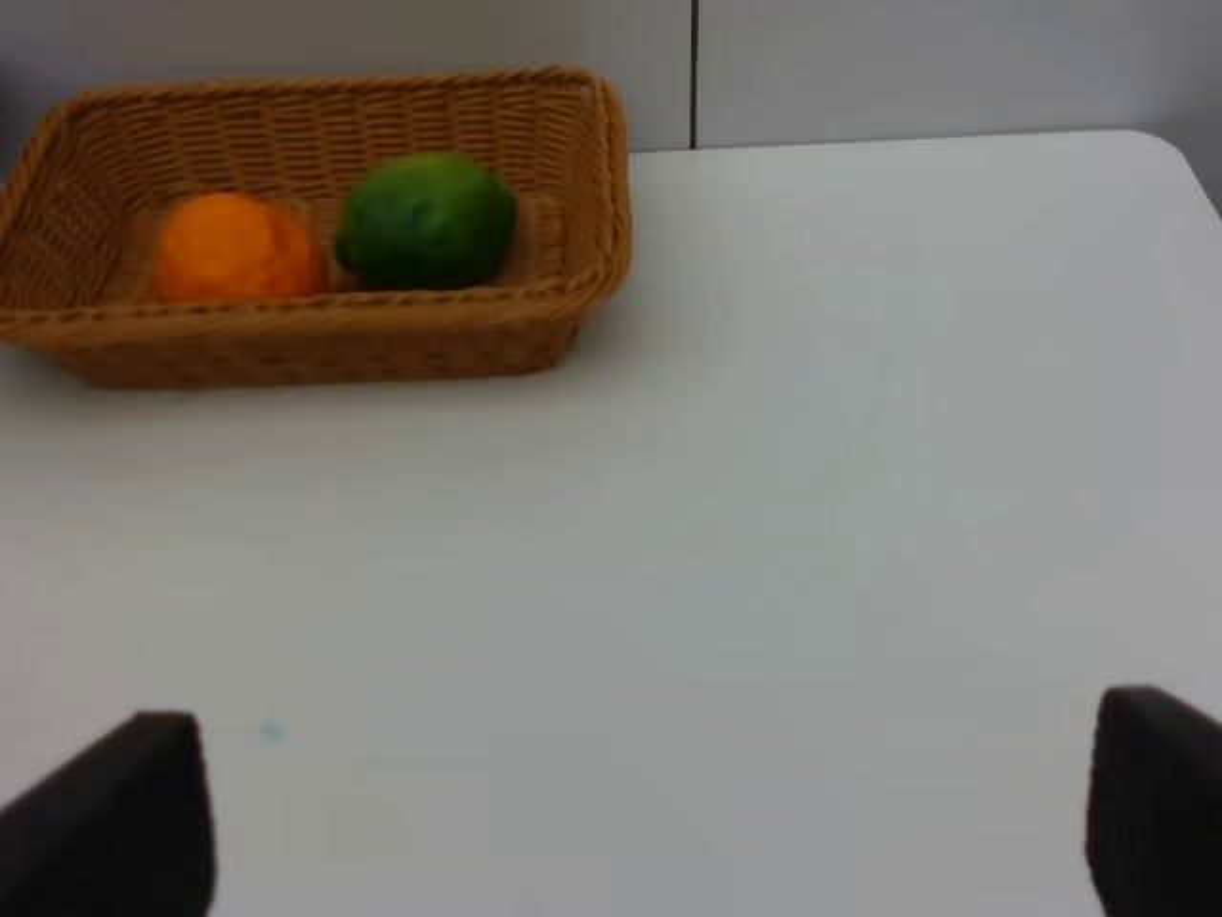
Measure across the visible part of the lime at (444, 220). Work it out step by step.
Physical span: about 8.2 cm
Edge pixels: (342, 220), (514, 220)
Span in the image = 514 - 342 = 172 px
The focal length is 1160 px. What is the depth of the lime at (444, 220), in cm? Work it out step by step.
Depth = focal length * physical span / span in the image = 1160 * 8.2 / 172 = 55.3 cm
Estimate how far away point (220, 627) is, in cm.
46.1
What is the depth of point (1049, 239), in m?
0.61
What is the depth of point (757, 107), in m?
0.67
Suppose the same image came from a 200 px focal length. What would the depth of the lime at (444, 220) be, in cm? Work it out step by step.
Depth = focal length * physical span / span in the image = 200 * 8.2 / 172 = 9.5 cm
